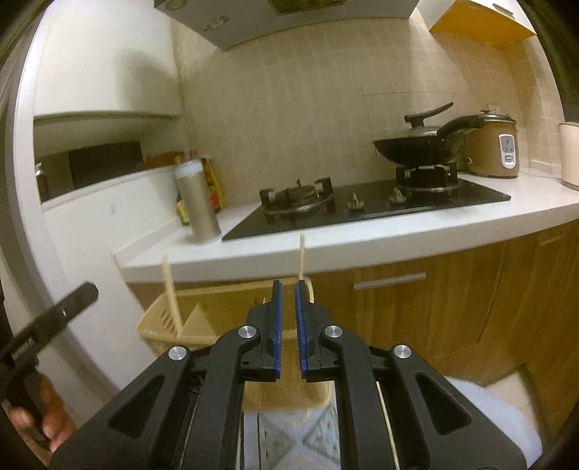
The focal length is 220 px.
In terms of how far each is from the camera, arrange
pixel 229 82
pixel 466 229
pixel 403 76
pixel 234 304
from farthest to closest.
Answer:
pixel 229 82 → pixel 403 76 → pixel 466 229 → pixel 234 304

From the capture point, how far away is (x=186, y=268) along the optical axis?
17.73 inches

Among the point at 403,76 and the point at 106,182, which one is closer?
the point at 106,182

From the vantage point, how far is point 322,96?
0.784m

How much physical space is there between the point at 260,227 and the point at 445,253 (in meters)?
0.419

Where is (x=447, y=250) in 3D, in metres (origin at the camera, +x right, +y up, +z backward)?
(0.287, -0.027, -0.328)

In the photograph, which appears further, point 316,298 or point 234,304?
point 316,298

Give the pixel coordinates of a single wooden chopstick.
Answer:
(301,259)

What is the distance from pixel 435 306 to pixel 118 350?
83.6 centimetres

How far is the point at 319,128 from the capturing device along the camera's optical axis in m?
0.839

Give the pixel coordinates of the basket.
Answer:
(170, 322)

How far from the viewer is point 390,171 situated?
0.843 meters

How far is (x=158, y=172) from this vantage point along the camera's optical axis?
2.416 feet

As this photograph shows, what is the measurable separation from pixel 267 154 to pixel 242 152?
0.117 m

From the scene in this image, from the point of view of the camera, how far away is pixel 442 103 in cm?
67.2

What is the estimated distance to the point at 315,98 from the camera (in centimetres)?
79.3

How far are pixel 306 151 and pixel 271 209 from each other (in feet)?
1.257

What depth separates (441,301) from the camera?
38.4 cm

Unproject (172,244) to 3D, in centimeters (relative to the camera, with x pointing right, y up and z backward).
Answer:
(-34.6, -2.7, -60.6)
